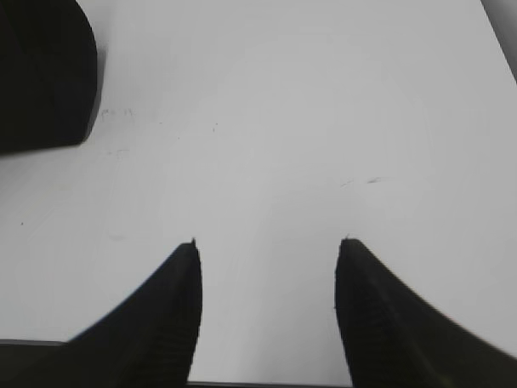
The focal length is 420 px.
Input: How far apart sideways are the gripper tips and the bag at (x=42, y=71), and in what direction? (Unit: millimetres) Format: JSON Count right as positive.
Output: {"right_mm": -189}
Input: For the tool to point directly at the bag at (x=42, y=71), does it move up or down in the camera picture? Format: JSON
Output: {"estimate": "up"}
